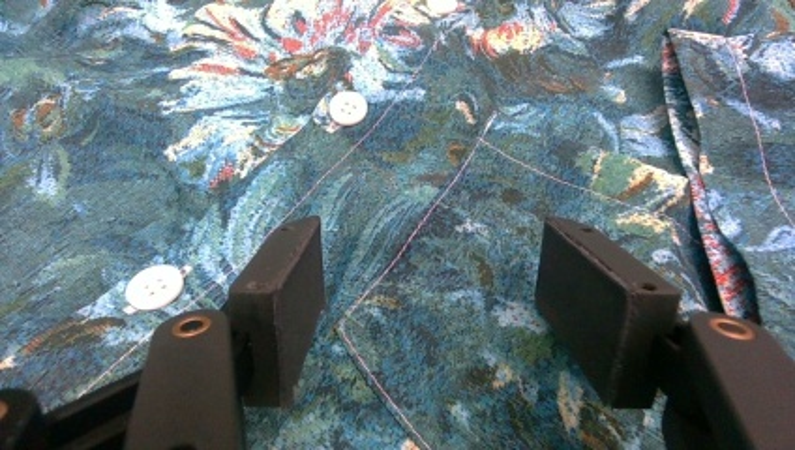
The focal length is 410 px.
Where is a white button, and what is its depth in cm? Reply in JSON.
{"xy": [349, 102], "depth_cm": 13.7}
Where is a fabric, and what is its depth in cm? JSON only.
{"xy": [544, 117], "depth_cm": 13.6}
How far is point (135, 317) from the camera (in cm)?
10.0
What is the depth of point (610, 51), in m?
0.152
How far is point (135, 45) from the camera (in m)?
0.157
